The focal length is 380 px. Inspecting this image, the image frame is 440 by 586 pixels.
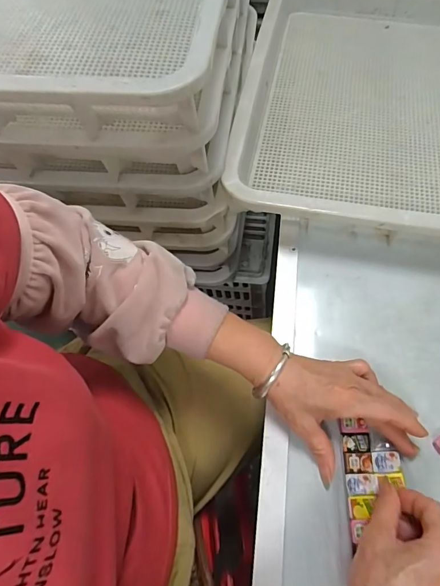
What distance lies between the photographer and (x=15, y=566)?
0.694 feet

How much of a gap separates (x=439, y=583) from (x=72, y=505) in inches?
9.07

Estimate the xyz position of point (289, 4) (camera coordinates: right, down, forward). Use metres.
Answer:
(0.121, -0.506, 0.601)

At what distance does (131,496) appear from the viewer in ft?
1.155

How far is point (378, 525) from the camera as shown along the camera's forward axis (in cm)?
29.1

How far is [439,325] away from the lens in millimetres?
406

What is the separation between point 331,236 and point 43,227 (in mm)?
321

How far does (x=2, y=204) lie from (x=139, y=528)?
27.5cm

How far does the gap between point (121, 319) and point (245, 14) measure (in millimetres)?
512

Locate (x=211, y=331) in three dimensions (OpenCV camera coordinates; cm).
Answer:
(-0.5, 3.1, 34.8)

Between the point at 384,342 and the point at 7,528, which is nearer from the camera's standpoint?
the point at 7,528

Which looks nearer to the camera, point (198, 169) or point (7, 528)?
point (7, 528)

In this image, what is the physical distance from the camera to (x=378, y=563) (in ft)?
0.864

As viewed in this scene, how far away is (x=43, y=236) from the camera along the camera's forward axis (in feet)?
0.942

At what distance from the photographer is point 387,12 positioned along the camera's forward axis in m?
0.584

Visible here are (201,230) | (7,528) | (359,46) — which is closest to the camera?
(7,528)

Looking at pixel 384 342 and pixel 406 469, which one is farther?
pixel 384 342

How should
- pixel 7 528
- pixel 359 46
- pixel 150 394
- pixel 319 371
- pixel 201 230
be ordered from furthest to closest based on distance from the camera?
pixel 359 46
pixel 201 230
pixel 150 394
pixel 319 371
pixel 7 528

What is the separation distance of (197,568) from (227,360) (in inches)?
11.68

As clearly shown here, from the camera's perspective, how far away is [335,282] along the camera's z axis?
0.439m

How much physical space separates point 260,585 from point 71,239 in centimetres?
31.9

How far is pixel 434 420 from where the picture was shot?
36.9cm

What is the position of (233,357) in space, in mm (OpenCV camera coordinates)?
(14, 54, 351)
